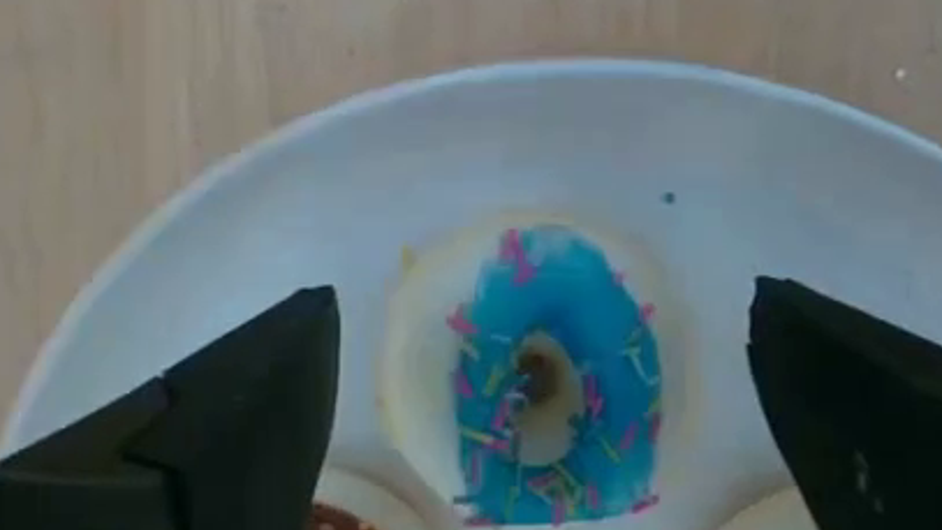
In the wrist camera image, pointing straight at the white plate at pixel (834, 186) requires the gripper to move up.
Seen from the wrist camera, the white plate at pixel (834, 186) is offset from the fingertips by 4 centimeters to the right.
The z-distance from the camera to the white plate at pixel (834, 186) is 11 centimeters.
